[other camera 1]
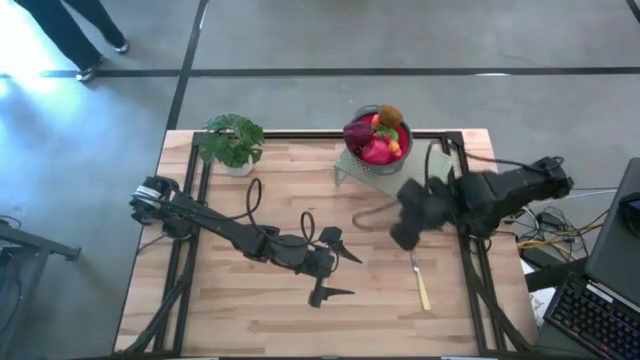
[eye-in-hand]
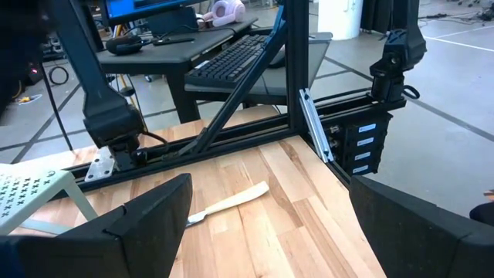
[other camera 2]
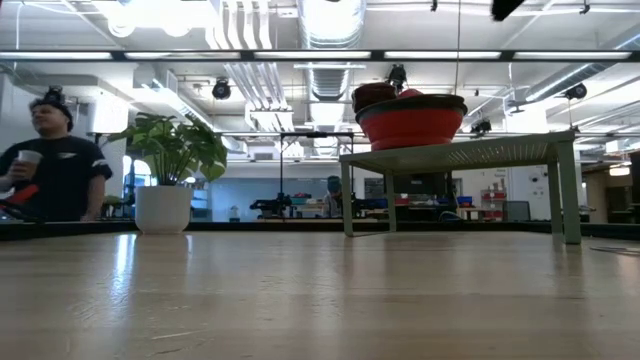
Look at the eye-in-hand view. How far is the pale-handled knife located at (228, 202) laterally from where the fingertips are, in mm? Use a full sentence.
Laterally, the pale-handled knife located at (228, 202) lies away from the gripper tips by 44 mm to the left.
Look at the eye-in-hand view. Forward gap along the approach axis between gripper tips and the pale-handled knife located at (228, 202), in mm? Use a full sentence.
The approach-axis offset between the TCP and the pale-handled knife located at (228, 202) is 251 mm.
